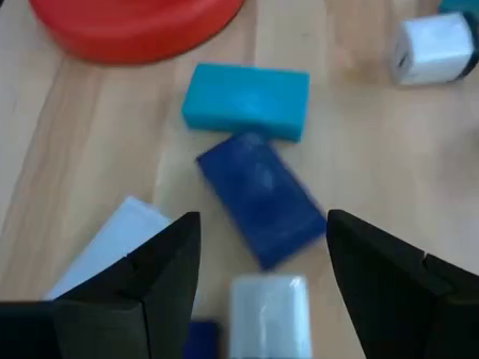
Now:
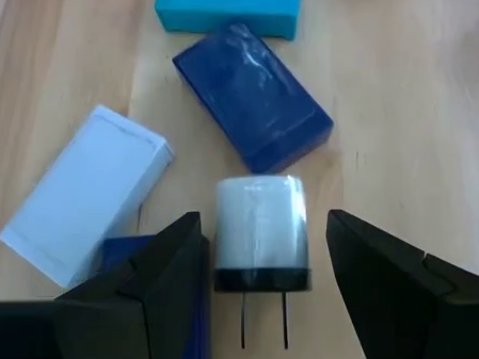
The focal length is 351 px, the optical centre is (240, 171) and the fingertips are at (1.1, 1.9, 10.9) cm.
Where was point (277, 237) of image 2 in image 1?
[283, 333]
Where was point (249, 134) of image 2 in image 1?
[259, 232]
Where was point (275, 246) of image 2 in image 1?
[280, 340]
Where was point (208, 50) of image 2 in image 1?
[226, 153]
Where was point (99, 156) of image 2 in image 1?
[127, 244]
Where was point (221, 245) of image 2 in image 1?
[233, 337]
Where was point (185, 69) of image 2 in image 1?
[206, 169]
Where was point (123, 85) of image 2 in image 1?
[148, 174]
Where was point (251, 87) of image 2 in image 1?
[262, 190]
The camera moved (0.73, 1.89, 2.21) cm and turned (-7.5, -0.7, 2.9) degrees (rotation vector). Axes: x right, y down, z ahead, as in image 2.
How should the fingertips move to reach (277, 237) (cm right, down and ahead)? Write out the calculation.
In image 1: (283, 333)
Lens distortion: small
Without the rotation = (283, 333) rotated by (7.5, 0.7, -2.9) degrees = (292, 278)
Parallax in y = 278 - 237 = 41 px
Pixels from centre = 278 - 171 = 107 px
Depth = (focal length · move down - pixels from centre · move ahead) / parallax = (351 · 1.89 - 107 · 2.21) / 41 = (663.39 - 236.47) / 41 = 426.92 / 41 = 10.4 cm
Right of the camera = (x - centre x) · depth / focal length = (277 - 240) · 10.4 / 351 = 1.1 cm
Down from the camera = (y - centre y) · depth / focal length = (237 - 171) · 10.4 / 351 = 2.0 cm
From the fingertips = (right, down, depth) - fingertips = (1.1, 2.0, 10.4) - (1.1, 1.9, 10.9) = (0.0, 0.1, -0.5) cm
Would the fingertips close on that exact spot? yes
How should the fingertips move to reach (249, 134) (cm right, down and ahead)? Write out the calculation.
In image 1: (259, 232)
Lens distortion: small
Without the rotation = (259, 232) rotated by (7.5, 0.7, -2.9) degrees = (265, 184)
Parallax in y = 184 - 134 = 50 px
Pixels from centre = 184 - 171 = 13 px
Depth = (focal length · move down - pixels from centre · move ahead) / parallax = (351 · 1.89 - 13 · 2.21) / 50 = (663.39 - 28.73) / 50 = 634.66 / 50 = 12.7 cm
Right of the camera = (x - centre x) · depth / focal length = (249 - 240) · 12.7 / 351 = 0.3 cm
Down from the camera = (y - centre y) · depth / focal length = (134 - 171) · 12.7 / 351 = -1.3 cm
From the fingertips = (right, down, depth) - fingertips = (0.3, -1.3, 12.7) - (1.1, 1.9, 10.9) = (-0.8, -3.2, 1.8) cm
Would the fingertips close on that exact spot? no
